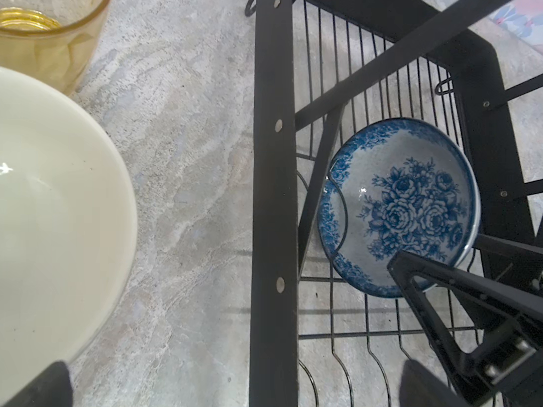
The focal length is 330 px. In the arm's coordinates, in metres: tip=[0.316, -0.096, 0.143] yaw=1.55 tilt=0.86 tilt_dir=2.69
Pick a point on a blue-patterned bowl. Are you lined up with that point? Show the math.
Blue-patterned bowl: at (401, 207)
Where the gripper would land if it went straight down: (140, 336)
Offset right in the picture ≈ 0.173 m
Offset up in the picture ≈ 0.080 m
Picture right, in the arm's axes = (cos(yaw), sin(yaw)) = (cos(1.55), sin(1.55)) = (0.021, 1.000)
Picture up, in the arm's axes = (-sin(yaw), cos(yaw)) = (-1.000, 0.021)
Move = offset right × picture right + offset up × picture up = 0.173 × (0.021, 1.000) + 0.080 × (-1.000, 0.021) = (-0.076, 0.175) m
New position = tip + move = (0.316, -0.096) + (-0.076, 0.175) = (0.240, 0.079) m
Distance to move = √((-0.076)² + 0.175²) = 0.191 m
Lined up (within 0.02 m)? 0.191 ≥ 0.02, so no
